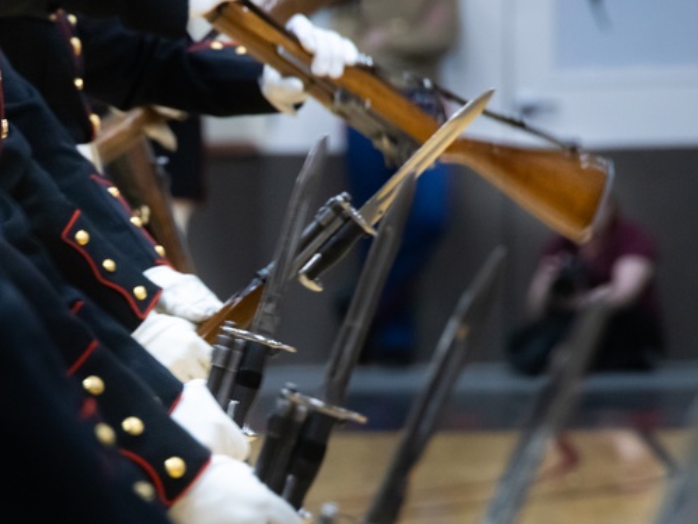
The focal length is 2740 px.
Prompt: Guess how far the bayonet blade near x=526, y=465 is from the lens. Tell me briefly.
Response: Depth: 2.11 m.

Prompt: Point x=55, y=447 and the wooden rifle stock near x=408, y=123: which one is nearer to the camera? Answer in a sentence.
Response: I'd say point x=55, y=447.

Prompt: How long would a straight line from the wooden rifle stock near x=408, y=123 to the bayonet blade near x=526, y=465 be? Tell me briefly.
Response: Approximately 2.43 m.

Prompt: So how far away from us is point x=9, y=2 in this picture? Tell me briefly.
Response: About 4.12 m.

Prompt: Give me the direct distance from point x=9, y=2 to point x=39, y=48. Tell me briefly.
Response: About 0.28 m apart.

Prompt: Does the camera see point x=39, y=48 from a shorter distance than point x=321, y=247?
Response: No

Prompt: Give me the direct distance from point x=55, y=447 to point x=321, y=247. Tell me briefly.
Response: Looks like 1.51 m.

